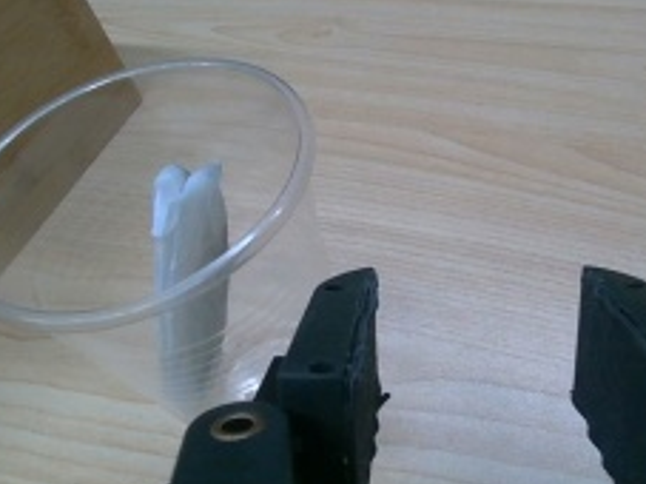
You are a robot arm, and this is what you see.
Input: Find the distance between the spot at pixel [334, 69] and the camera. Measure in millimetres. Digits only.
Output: 296
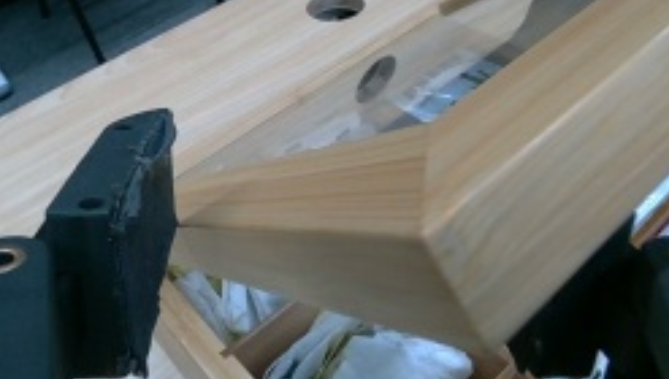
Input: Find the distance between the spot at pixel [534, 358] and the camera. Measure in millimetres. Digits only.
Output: 88
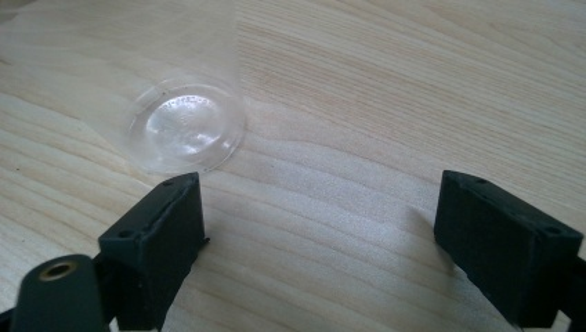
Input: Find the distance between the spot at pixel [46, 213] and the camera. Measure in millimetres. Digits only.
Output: 106
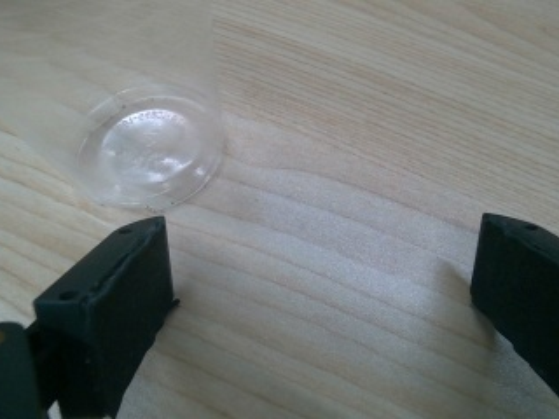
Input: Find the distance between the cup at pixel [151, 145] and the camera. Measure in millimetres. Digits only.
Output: 124
